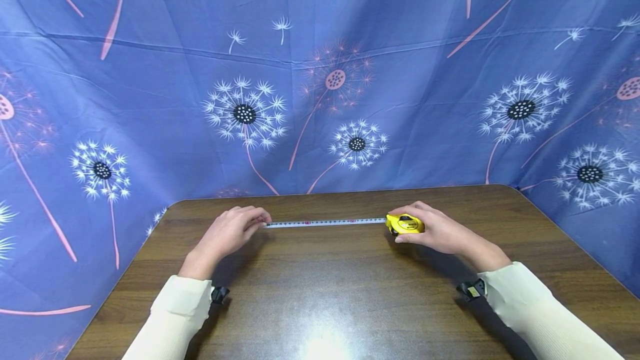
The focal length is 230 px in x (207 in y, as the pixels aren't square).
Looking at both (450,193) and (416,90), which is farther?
(450,193)

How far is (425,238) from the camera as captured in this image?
1.406ft

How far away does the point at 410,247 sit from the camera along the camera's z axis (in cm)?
52.5

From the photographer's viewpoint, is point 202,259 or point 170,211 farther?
point 170,211

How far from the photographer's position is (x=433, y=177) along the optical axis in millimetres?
677

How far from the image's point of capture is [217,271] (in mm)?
504

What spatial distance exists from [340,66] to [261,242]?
45.9cm

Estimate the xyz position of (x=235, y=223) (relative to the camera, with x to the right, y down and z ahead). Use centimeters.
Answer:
(-14.9, 8.9, 43.8)

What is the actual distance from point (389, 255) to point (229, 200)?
483 millimetres

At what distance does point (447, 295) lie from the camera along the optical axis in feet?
1.45

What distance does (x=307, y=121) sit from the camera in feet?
1.69

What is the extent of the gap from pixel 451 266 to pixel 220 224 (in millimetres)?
481

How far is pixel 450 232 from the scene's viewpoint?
1.314ft

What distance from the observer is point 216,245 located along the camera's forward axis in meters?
0.40

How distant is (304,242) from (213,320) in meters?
0.24

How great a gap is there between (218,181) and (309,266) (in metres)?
0.36

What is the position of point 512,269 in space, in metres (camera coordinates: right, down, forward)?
(0.292, 0.145, 0.340)

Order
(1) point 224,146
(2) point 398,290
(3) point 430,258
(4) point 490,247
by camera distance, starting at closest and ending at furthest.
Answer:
(4) point 490,247
(2) point 398,290
(3) point 430,258
(1) point 224,146

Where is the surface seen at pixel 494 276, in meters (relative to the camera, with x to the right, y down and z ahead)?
(0.263, 0.155, 0.338)

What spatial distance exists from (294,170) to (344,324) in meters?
0.40

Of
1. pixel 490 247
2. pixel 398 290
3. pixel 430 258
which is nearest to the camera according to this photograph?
pixel 490 247

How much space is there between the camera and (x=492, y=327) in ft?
1.31

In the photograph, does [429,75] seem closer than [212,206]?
Yes
